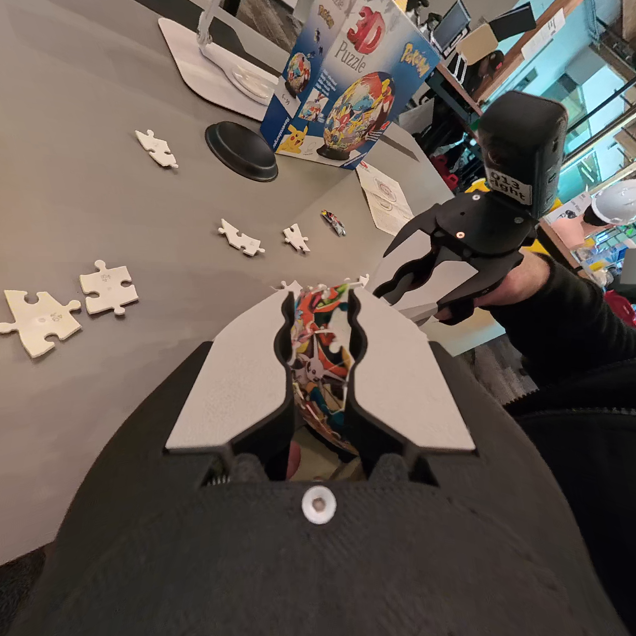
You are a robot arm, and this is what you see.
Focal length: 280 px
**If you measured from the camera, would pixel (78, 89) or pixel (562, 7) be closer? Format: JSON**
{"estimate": "pixel (78, 89)"}

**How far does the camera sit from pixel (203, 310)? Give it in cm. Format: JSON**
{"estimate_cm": 21.0}

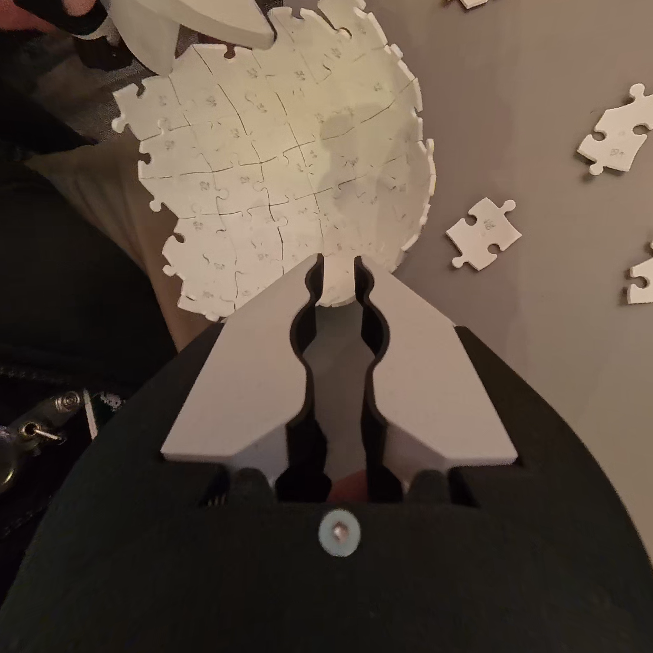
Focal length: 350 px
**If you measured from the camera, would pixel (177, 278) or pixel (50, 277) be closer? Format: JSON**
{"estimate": "pixel (50, 277)"}

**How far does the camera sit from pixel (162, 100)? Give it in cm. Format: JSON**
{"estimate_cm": 14.2}

